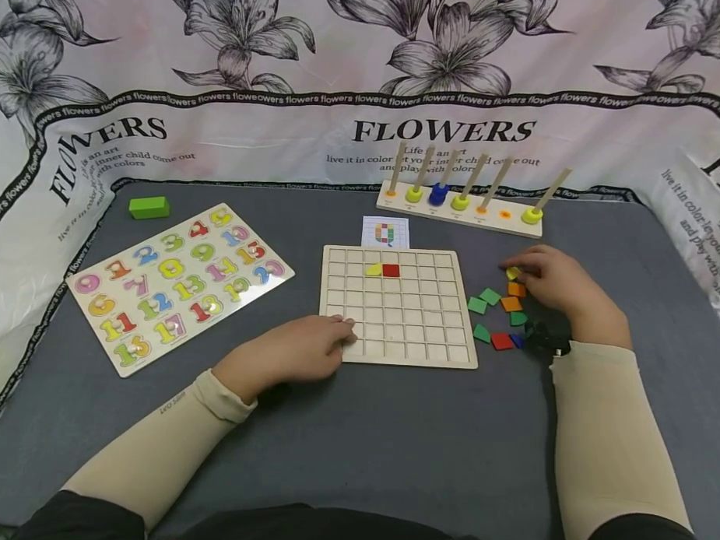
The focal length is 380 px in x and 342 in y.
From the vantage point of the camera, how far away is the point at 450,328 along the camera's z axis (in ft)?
1.898

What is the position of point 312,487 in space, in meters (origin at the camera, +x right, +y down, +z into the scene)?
(-0.055, 0.282, 0.440)

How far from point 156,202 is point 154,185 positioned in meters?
0.108

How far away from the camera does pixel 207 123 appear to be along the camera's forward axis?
609mm

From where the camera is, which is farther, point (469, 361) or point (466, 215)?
point (466, 215)

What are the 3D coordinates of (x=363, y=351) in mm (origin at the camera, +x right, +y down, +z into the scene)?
(4, 129, 545)

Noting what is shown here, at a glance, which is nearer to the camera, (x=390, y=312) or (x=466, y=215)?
(x=390, y=312)

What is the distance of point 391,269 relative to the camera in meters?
0.631

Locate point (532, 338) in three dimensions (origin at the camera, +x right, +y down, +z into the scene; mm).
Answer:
(236, 105, 560)

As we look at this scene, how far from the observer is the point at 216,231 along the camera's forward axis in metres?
0.640

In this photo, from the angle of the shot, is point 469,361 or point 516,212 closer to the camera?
point 469,361

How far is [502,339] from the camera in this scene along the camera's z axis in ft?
1.885

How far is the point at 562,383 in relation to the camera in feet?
1.639

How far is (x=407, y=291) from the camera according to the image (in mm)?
611

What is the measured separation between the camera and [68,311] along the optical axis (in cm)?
52.6

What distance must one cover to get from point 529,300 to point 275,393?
0.411 m

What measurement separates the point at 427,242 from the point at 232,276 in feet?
1.109

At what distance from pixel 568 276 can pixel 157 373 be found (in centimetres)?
58.3

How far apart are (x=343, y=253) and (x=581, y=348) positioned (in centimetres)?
35.4

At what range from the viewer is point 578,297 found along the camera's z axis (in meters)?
0.526

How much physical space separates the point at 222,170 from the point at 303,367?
0.481 meters
